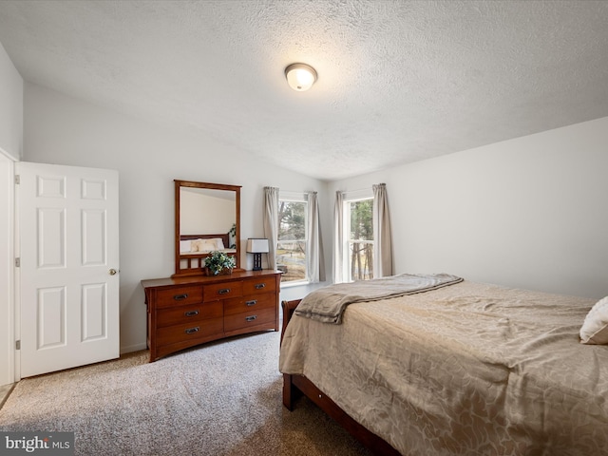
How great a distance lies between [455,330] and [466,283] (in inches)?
55.2

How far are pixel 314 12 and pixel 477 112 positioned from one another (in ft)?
5.36

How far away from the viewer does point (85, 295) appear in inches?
107

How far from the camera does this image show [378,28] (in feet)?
5.49

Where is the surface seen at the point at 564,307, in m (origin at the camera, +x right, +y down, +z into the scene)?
(1.65, 0.50, 1.74)

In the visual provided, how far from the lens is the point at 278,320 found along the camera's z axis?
3.71 m

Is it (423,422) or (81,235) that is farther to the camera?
(81,235)

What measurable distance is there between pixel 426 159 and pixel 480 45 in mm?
1779

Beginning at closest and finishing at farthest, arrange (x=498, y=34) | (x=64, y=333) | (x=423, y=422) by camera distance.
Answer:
(x=423, y=422) → (x=498, y=34) → (x=64, y=333)

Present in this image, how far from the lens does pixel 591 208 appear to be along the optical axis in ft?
7.46

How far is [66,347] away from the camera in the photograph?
264 cm

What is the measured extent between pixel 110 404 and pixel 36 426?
41 cm

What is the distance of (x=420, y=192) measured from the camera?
3.48m

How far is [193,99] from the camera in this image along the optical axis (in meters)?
2.71

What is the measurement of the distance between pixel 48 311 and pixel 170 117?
2281 millimetres

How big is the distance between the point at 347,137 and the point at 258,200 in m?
1.62

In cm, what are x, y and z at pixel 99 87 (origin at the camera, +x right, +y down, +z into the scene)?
(-198, -136, 267)

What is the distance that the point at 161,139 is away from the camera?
333cm

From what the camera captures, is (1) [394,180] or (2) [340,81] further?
(1) [394,180]

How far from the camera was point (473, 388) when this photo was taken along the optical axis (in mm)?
1083

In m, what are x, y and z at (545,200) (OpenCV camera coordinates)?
(2.19, -0.25, 2.50)

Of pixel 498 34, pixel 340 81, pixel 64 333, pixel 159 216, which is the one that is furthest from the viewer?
pixel 159 216

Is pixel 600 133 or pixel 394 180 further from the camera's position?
pixel 394 180
